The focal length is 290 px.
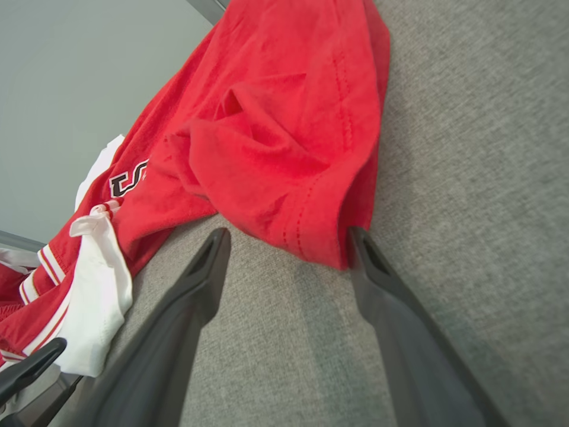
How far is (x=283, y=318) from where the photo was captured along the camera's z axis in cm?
12.0

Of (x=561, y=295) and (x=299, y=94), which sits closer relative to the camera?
(x=561, y=295)

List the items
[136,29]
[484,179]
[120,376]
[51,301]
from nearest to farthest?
[120,376], [484,179], [51,301], [136,29]

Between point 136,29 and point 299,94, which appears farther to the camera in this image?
point 136,29

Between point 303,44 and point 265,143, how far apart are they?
7.0 centimetres

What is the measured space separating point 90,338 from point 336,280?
18.6cm

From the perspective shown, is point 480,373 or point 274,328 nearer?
point 480,373

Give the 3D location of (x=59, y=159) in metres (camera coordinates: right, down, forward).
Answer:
(-0.556, -0.133, 0.699)

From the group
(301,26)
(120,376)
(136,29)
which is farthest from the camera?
(136,29)

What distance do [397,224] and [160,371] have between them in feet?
0.276

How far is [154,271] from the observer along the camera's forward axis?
19.5cm

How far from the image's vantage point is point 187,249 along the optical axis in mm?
177

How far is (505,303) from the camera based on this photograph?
7.8cm

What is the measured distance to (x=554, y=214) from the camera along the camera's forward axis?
3.04 inches

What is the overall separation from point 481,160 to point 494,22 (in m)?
0.055

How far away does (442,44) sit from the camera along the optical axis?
4.48 inches

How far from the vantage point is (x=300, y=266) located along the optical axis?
12.3 centimetres

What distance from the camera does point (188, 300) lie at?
0.075 m

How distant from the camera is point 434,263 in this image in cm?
9.2

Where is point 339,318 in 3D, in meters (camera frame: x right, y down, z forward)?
(0.020, 0.038, 0.106)

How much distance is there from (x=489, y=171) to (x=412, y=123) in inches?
1.33

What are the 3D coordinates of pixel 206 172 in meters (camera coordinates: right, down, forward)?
(-0.033, -0.017, 0.123)
